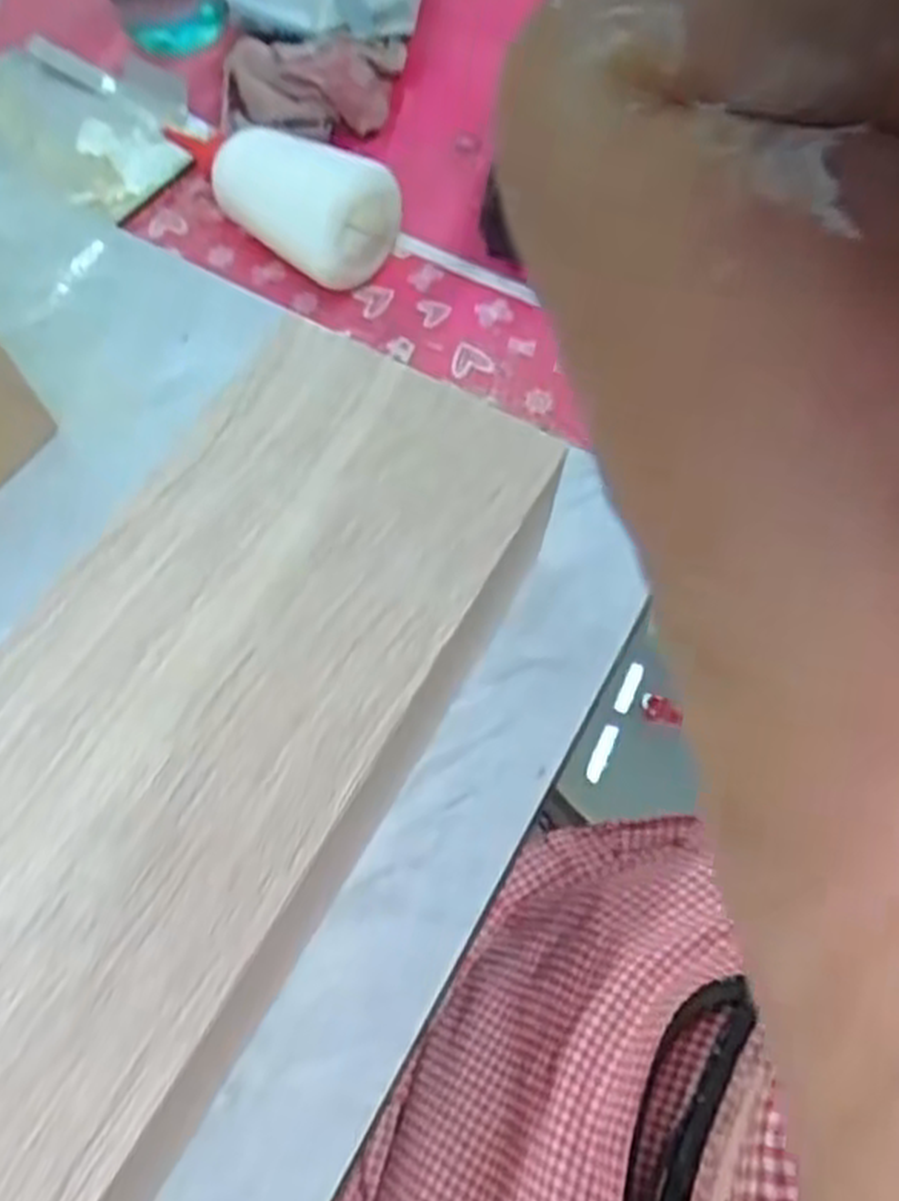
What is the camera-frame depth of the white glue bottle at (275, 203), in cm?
54.2
